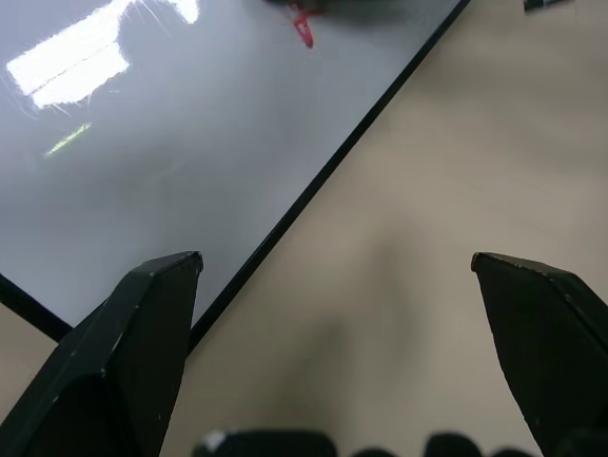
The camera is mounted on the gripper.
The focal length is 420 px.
Verify: the spot at pixel (152, 50) has smaller depth from the camera than the spot at pixel (584, 416).

no

Taking depth into account, what's the distance between the spot at pixel (584, 416) and the spot at pixel (132, 337)?

3 inches

Give me the range from the camera to the spot at pixel (169, 404).

3 inches

how much further back is the spot at pixel (41, 283) compared to the spot at pixel (132, 337)

2 inches

Tell me the distance between the camera and the spot at pixel (130, 298).

3 inches

Range to the spot at pixel (135, 136)?

5 inches

In the actual world, the spot at pixel (135, 136) is how far from the spot at pixel (41, 283)?

2 inches

